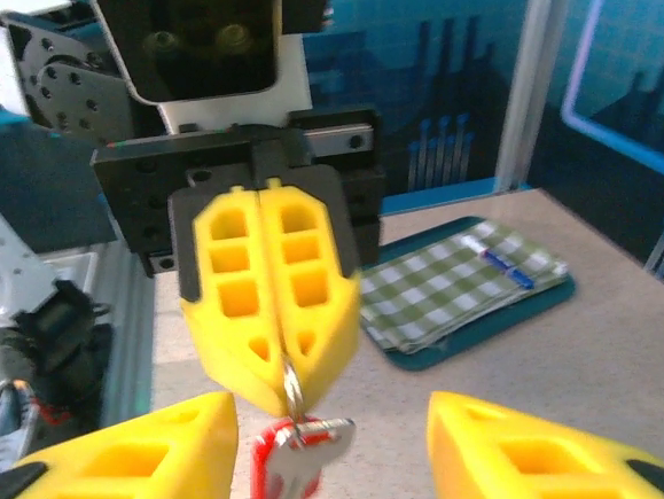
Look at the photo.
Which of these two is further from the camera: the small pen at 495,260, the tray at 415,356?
the small pen
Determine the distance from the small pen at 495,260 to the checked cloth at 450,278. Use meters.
~0.074m
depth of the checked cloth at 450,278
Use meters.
~0.650m
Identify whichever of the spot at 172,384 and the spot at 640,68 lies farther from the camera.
the spot at 640,68
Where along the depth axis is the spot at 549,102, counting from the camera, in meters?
~0.792m
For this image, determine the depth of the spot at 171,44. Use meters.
~0.114m
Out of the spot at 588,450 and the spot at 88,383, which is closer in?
the spot at 588,450
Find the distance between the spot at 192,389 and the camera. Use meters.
~0.520m
